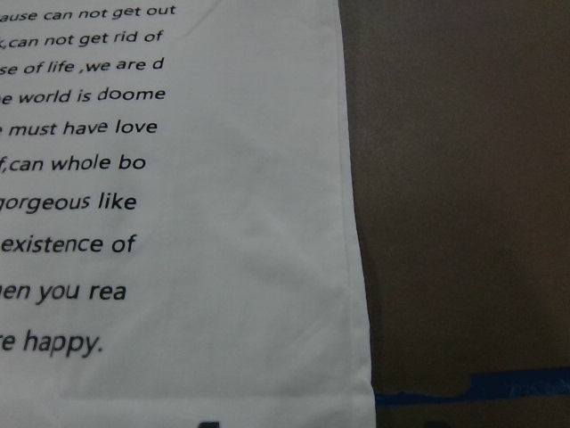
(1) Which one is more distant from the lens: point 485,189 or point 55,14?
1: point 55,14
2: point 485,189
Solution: 1
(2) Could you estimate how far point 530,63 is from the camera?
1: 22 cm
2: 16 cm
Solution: 1
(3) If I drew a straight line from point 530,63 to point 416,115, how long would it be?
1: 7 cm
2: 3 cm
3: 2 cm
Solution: 1
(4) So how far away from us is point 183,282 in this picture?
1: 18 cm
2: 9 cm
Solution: 1
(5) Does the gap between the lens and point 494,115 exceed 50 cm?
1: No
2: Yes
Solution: 1
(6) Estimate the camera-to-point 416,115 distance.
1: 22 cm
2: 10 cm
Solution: 1
